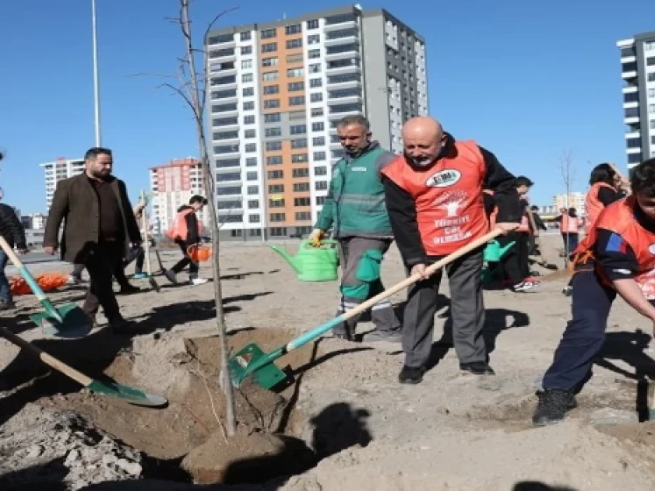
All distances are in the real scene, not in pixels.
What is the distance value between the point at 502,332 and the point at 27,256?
29.0m

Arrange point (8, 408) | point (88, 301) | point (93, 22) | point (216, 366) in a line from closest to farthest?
point (8, 408), point (216, 366), point (88, 301), point (93, 22)

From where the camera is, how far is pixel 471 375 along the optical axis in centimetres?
417

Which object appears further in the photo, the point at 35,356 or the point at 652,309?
the point at 35,356

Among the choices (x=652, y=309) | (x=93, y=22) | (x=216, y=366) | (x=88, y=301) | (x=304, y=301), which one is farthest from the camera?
(x=93, y=22)

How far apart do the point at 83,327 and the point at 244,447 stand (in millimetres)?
2357

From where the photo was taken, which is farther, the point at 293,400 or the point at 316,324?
the point at 316,324

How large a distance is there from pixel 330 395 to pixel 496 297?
185 inches

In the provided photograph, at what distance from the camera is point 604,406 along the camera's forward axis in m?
3.44

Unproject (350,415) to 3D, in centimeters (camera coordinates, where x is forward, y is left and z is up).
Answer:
(384, -13, -94)

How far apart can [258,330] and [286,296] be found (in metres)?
3.37

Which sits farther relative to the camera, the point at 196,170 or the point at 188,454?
the point at 196,170

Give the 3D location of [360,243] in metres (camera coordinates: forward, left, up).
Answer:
(5.18, -0.25, 0.02)

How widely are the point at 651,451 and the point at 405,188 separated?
2.14 metres

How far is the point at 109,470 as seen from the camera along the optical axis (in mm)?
2951

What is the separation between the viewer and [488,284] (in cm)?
990

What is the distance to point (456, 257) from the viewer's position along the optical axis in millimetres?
4060

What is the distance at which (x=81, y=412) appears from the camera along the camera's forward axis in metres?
3.95

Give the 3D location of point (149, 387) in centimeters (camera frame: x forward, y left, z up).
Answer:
(470, 120, -96)

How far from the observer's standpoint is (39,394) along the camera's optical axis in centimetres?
425

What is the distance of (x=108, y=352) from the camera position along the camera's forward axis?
16.8 feet

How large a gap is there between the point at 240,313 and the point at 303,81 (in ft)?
247

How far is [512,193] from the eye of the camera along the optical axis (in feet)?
13.9
